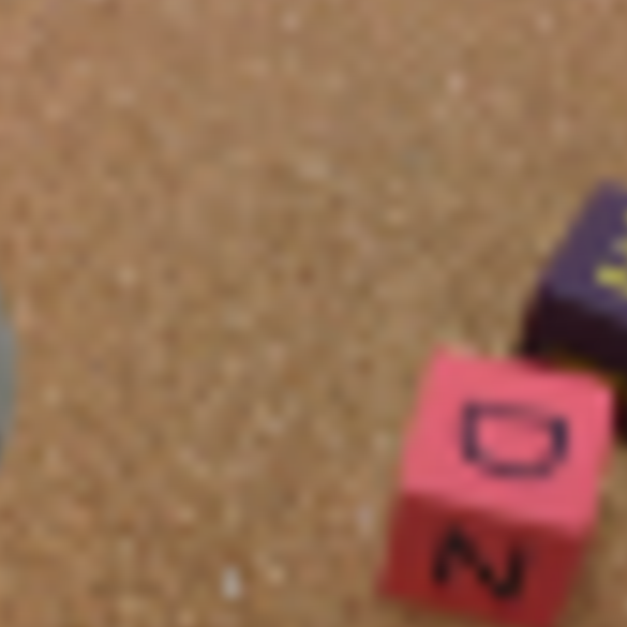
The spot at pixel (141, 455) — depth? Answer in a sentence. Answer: It's 31.8 centimeters away.
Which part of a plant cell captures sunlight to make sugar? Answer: The chloroplast
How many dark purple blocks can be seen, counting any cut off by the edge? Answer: One
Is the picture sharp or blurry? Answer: Blurry and low resolution
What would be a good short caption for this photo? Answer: A pink lettered cube and a dark purple block rest on a speckled brown surface.
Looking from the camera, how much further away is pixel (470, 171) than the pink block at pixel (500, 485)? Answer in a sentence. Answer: Pixel (470, 171) sits 10.5 centimeters further back.
